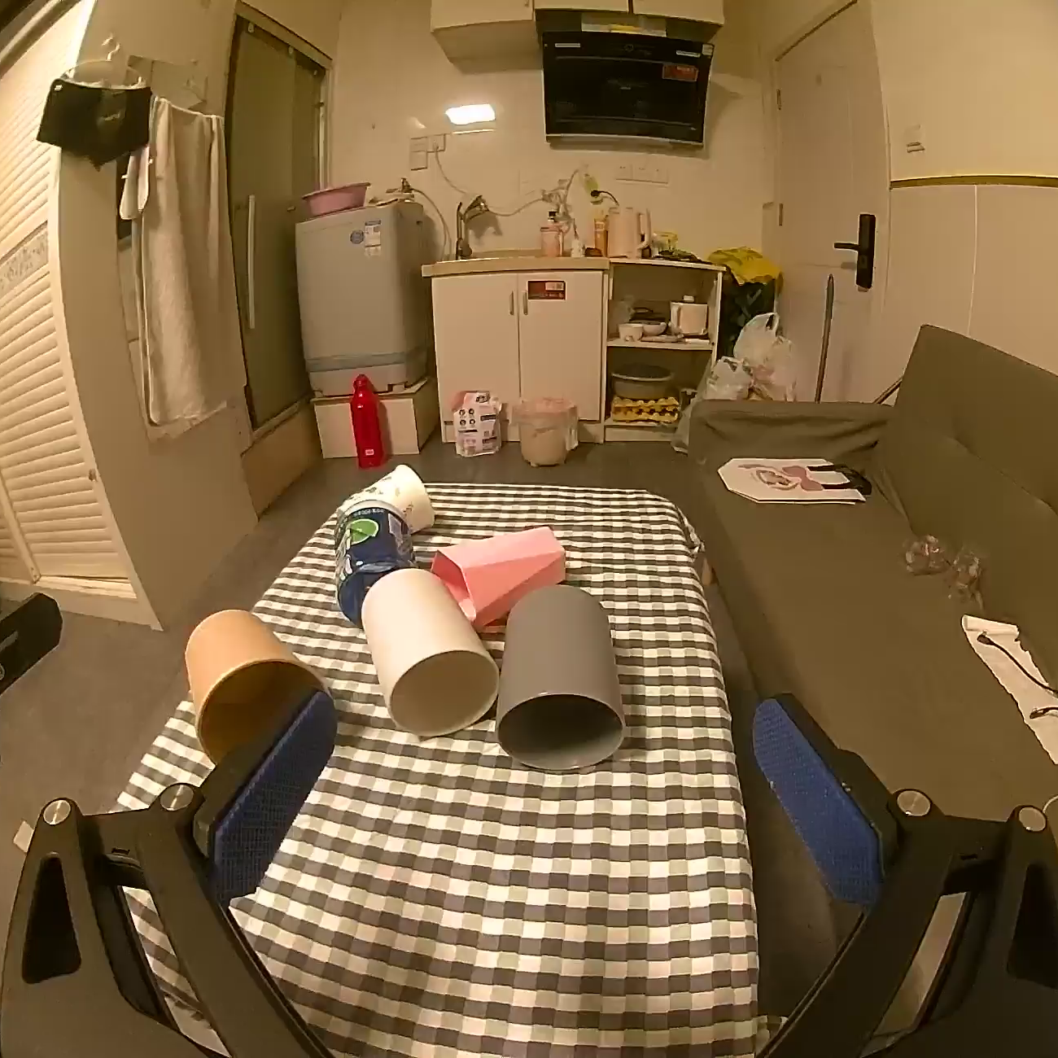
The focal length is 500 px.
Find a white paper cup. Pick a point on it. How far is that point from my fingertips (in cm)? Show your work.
Where the fingertips would meet: at (552, 684), depth: about 12.9 cm
White paper cup: at (406, 493), depth: about 46.6 cm
Forward = object depth - fingertip depth = 46.6 - 12.9 = 33.7 cm
Right of the fingertips: about -13.6 cm
Down from the fingertips: about -8.7 cm
Distance = sqrt(forward^2 + right^2 + down^2) = sqrt(33.7^2 + (-13.6)^2 + (-8.7)^2) = 37.4 cm
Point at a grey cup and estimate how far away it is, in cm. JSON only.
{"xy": [561, 680], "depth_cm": 24.9}
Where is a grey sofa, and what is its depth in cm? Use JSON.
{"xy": [846, 597], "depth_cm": 71.3}
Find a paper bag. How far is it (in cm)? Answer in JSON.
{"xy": [793, 481], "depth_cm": 105.5}
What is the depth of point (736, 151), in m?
1.698
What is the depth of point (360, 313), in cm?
174.4
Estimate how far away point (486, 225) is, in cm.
198.3
